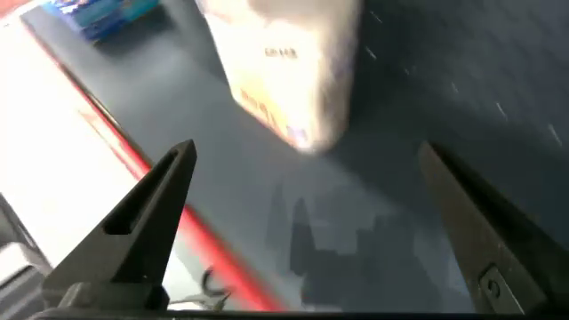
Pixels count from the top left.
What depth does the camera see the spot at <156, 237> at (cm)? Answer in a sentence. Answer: The spot at <156, 237> appears at a camera distance of 8.9 cm.
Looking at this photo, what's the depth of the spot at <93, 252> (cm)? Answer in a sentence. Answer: Relative to the camera, the spot at <93, 252> sits at a depth of 7.3 cm.
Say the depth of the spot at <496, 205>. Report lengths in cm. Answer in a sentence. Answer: In camera coordinates, the spot at <496, 205> has a depth of 8.6 cm.
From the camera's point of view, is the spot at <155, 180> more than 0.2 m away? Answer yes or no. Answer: no
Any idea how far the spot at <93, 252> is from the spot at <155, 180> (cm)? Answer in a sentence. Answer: distance from the spot at <93, 252> to the spot at <155, 180> is roughly 3.2 cm
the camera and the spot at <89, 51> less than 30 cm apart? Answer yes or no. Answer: no
